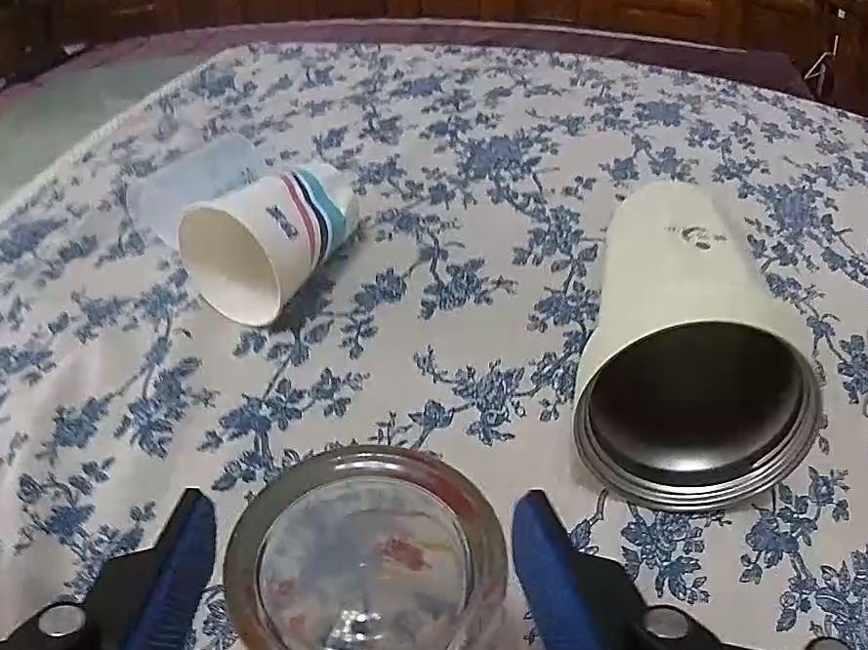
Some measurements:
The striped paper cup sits 27.8 cm from the camera.
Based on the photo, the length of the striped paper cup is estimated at 10.1 cm.
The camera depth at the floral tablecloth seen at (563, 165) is 40.8 cm.
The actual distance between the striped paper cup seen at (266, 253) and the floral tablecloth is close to 24.9 cm.
